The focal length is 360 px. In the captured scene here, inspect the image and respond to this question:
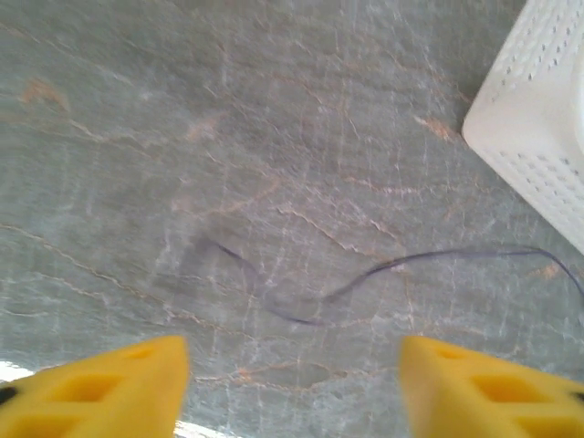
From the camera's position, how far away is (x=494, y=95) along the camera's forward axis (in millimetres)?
225

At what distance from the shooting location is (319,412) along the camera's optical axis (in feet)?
0.751

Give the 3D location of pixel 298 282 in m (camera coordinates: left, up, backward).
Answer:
(-0.007, -0.038, -0.219)

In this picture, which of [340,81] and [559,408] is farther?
[340,81]

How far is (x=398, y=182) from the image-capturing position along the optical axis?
24.1 cm

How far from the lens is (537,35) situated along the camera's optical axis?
0.214 meters

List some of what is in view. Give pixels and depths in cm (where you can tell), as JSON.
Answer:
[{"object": "dark purplish cable", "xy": [299, 319]}, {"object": "grey table", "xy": [182, 137], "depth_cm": 19.1}]

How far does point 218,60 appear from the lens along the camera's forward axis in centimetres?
19.6

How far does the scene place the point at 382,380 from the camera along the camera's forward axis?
0.804 ft

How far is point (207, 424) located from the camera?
203 mm

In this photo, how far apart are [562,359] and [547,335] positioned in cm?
3.2

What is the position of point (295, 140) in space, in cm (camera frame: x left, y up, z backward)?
(-0.5, 4.8, -21.4)

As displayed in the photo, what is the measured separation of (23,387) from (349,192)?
19.2 cm

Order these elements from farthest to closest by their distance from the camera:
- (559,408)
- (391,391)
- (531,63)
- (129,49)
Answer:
(391,391) > (531,63) > (129,49) > (559,408)

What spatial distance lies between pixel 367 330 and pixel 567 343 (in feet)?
0.694

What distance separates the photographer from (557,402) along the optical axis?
0.199 ft

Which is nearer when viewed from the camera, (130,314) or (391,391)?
(130,314)

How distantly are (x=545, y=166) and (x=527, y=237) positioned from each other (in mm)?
107
